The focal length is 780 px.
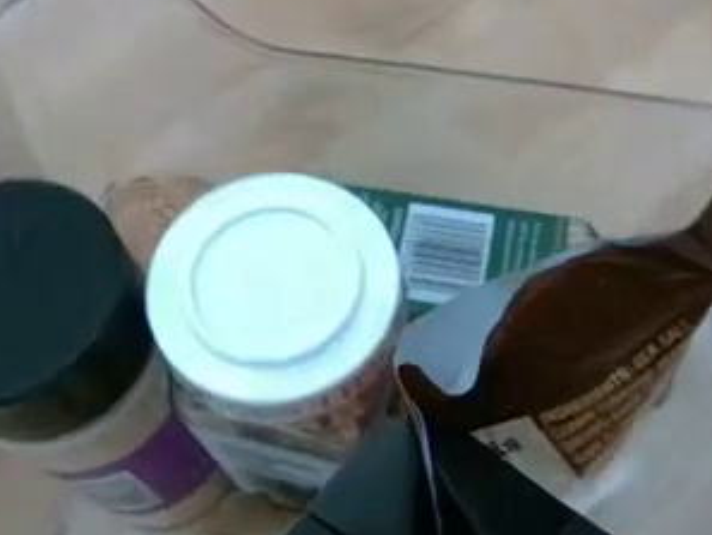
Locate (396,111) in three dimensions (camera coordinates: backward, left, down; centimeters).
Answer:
(-29.3, -1.5, -5.8)

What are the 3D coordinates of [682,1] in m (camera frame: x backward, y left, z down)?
(-0.309, -0.126, -0.103)

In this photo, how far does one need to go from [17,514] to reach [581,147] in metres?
0.225

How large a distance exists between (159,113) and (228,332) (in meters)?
0.186

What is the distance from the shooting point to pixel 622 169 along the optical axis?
10.90 inches

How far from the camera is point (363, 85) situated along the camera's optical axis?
0.982 feet

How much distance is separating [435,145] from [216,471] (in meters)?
0.143

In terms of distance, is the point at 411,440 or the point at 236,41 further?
the point at 236,41

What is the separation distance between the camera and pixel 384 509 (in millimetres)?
74

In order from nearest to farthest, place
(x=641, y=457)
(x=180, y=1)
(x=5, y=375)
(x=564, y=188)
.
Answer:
1. (x=5, y=375)
2. (x=641, y=457)
3. (x=564, y=188)
4. (x=180, y=1)

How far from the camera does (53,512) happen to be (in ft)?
0.760

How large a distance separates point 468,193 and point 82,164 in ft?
0.469

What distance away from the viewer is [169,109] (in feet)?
0.981

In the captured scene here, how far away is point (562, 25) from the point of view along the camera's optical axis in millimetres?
307

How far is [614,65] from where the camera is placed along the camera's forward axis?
29.7 centimetres

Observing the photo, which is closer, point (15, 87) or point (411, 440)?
point (411, 440)

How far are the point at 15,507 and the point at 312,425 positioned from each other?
141mm

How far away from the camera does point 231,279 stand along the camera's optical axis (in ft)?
0.456

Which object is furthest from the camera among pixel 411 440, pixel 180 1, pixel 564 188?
pixel 180 1

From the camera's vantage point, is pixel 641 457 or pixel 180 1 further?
pixel 180 1

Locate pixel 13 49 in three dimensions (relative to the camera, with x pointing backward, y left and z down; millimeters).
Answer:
(-316, 140, -89)

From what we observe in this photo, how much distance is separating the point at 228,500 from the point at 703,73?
8.97 inches

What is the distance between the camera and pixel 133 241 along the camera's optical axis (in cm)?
20.4
